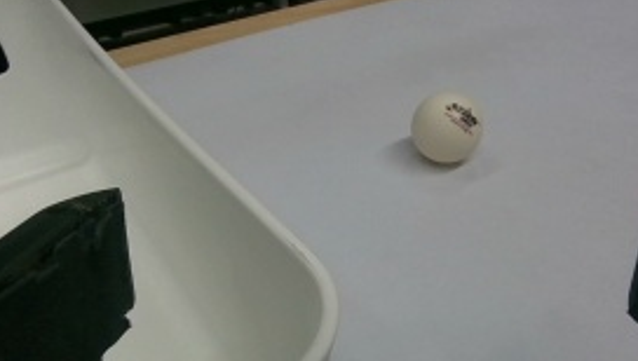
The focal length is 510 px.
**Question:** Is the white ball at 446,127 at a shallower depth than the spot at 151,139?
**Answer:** Nope

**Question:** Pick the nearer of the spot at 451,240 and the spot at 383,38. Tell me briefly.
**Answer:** The spot at 451,240 is nearer.

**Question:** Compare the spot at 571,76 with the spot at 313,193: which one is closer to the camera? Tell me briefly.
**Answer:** Looks like the spot at 313,193.

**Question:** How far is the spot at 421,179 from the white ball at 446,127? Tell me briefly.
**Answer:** Around 3.2 cm, point to point.

